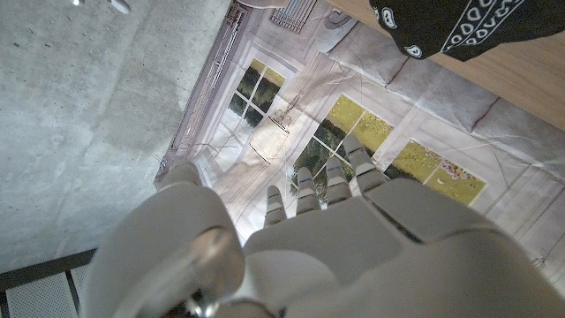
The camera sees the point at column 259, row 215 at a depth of 21.8 inches.
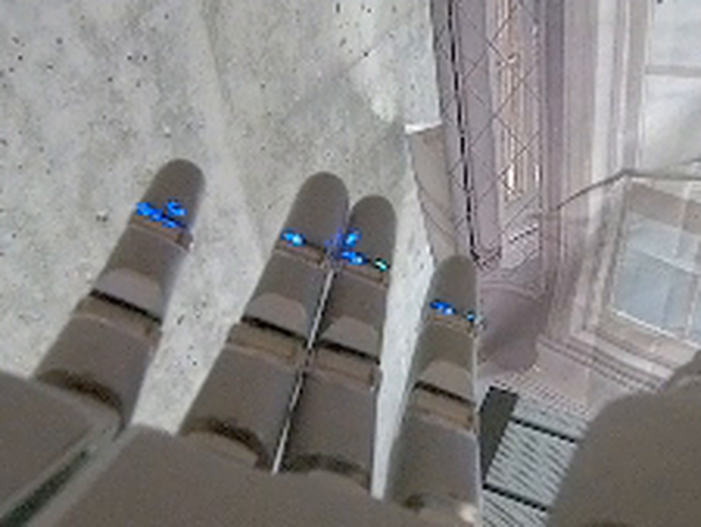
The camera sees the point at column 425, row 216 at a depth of 36.6 inches.
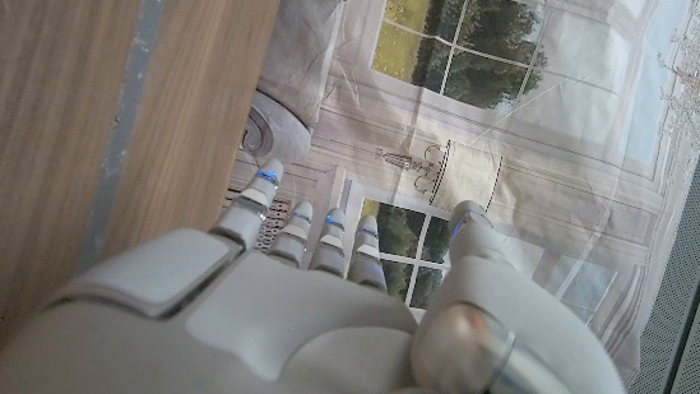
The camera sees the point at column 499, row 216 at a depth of 20.3 inches.
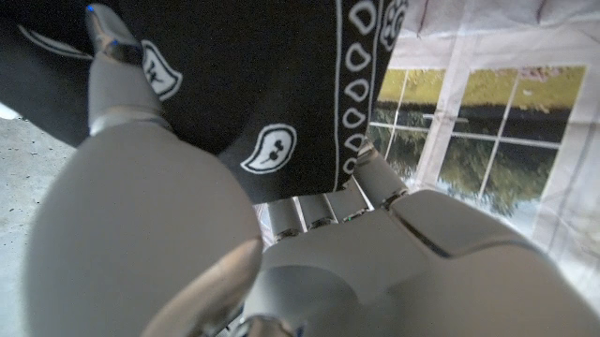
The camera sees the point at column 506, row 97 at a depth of 15.4 inches.
